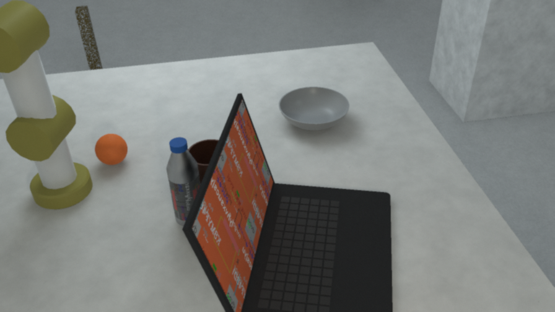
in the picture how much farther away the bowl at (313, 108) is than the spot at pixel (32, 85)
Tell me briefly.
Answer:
Close to 39.7 centimeters.
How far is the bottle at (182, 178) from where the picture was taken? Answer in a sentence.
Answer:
I'd say 94.2 centimeters.
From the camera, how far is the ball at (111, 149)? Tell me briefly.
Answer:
Somewhere near 112.3 centimeters.
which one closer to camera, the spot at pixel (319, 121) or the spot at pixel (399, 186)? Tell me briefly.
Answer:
Going with the spot at pixel (399, 186).
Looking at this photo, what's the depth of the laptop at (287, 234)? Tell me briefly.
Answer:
Approximately 97.1 centimeters.
